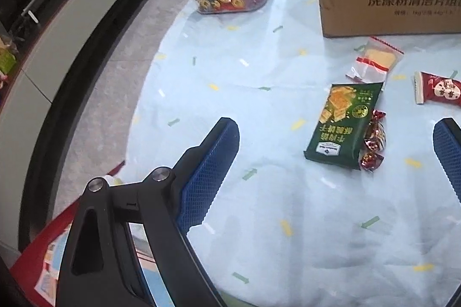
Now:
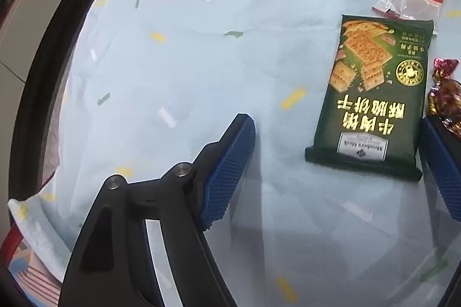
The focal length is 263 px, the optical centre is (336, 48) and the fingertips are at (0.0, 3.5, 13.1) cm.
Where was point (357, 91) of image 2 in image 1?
[330, 122]
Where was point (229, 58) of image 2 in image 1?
[262, 102]
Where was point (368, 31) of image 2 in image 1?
[342, 91]
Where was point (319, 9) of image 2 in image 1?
[314, 76]
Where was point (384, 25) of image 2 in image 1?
[352, 87]
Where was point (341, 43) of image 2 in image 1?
[328, 99]
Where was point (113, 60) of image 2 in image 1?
[178, 98]
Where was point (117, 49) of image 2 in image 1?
[182, 91]
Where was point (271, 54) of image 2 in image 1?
[286, 101]
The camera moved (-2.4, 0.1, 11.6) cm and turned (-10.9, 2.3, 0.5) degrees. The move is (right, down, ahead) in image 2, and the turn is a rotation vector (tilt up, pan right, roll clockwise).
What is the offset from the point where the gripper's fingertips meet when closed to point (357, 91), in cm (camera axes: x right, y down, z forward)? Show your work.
Match in image 1: (330, 122)
Lens distortion: small
Corrected for the turn = (330, 122) rotated by (10.9, -2.3, -0.5) degrees = (320, 70)
Parallax in x = 320 − 357 = -37 px
Pixels from centre = 320 − 336 = -16 px
Depth = (focal length × move right − pixels from centre × move ahead) / parallax = (263 × (-2.4) − (-16) × 11.6) / (-37) = (-631.2 − (-185.6)) / (-37) = -445.6 / (-37) = 12.0 cm
Right of the camera = (x − centre x) × depth / focal length = (357 − 336) × 12.0 / 263 = 1.0 cm
Down from the camera = (y − centre y) × depth / focal length = (91 − 48) × 12.0 / 263 = 2.0 cm
From the fingertips = (right, down, depth) − fingertips = (1.0, 2.0, 12.0) − (0.0, 3.5, 13.1) = (1.0, -1.5, -1.1) cm
Between the fingers? maybe
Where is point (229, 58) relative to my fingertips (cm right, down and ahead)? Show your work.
Match in image 1: (262, 102)
Lens distortion: small
Corrected for the turn = (262, 102) rotated by (10.9, -2.3, -0.5) degrees = (252, 52)
Parallax in x = 252 − 229 = 23 px
Pixels from centre = 252 − 336 = -84 px
Depth = (focal length × move right − pixels from centre × move ahead) / parallax = (263 × (-2.4) − (-84) × 11.6) / 23 = (-631.2 − (-974.4)) / 23 = 343.2 / 23 = 14.9 cm
Right of the camera ≈ -6.4 cm
Down from the camera ≈ 0.6 cm
From the fingertips = (right, down, depth) − fingertips = (-6.4, 0.6, 14.9) − (0.0, 3.5, 13.1) = (-6.4, -2.9, 1.8) cm
Between the fingers? no
